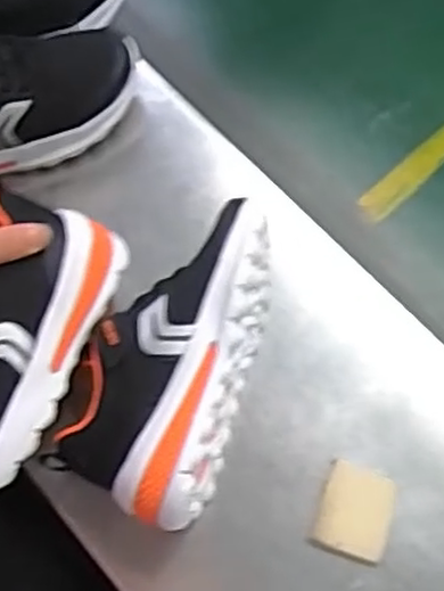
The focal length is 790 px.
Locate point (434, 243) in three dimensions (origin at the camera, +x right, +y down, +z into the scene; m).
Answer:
(0.171, -0.042, 0.626)

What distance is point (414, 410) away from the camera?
0.54 metres

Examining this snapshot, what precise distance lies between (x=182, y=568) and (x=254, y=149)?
1.115 feet

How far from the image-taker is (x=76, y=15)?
2.088ft

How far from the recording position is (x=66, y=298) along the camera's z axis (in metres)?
0.51

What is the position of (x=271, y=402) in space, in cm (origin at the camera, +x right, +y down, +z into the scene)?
(3.5, 7.4, 55.2)

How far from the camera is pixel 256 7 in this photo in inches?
28.83

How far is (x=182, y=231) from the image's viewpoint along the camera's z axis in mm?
603

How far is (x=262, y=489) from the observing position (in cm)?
53.0

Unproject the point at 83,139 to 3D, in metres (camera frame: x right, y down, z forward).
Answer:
(-0.105, -0.120, 0.614)

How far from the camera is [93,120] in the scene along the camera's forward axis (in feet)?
1.99

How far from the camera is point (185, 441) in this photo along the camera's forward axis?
1.522 ft

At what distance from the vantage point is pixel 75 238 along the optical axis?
0.52m

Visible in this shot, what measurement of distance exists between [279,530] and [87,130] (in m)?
0.33

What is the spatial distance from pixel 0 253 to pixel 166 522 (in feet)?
0.62

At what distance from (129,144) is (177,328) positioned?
218 mm

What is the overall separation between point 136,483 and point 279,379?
0.437 feet
